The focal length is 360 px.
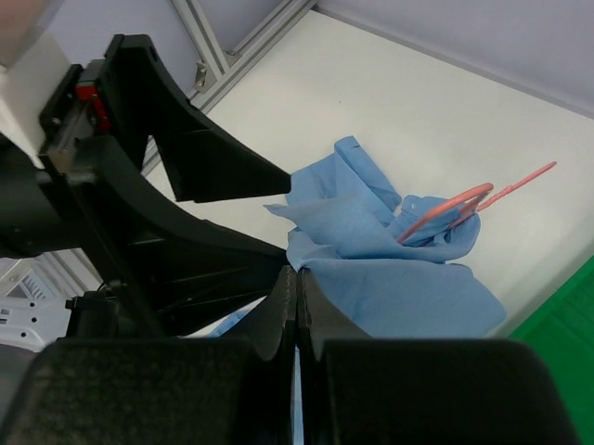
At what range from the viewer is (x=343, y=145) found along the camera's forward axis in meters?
0.618

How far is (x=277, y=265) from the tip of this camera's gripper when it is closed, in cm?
2.8

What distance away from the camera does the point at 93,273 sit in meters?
0.650

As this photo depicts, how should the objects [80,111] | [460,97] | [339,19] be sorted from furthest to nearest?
[339,19], [460,97], [80,111]

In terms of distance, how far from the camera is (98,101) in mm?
150

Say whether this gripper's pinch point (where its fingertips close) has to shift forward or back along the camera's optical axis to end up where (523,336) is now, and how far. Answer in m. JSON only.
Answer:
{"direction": "forward", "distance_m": 0.287}

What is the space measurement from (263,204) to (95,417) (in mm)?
620

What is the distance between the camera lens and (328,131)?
0.684 meters

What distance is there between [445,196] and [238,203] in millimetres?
353

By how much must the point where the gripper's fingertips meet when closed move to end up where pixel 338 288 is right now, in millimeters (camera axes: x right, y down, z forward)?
(19, 10, 21)

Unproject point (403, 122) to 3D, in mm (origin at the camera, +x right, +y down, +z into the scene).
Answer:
(187, -189, 662)

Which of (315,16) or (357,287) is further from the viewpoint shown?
(315,16)

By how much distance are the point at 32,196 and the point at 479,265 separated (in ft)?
1.781

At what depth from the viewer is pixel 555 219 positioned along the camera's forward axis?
1.779 ft

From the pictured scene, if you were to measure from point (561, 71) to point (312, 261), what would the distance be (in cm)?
66.9

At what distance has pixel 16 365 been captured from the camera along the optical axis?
0.608 metres

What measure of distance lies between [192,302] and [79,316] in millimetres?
370

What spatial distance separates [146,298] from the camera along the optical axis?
0.149 m

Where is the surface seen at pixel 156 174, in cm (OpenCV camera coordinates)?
(-28.6, -10.3, 71.7)

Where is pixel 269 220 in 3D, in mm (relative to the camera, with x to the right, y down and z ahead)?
(-54, -11, 629)

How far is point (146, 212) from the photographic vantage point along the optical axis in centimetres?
12.5

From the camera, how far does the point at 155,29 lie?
616 mm

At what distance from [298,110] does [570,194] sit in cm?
48.5

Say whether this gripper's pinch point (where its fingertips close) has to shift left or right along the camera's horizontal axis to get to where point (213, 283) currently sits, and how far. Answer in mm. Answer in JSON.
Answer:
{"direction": "left", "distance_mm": 39}

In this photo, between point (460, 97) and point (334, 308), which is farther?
point (460, 97)

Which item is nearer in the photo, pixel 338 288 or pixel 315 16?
pixel 338 288

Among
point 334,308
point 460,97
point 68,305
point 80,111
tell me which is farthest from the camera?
point 460,97
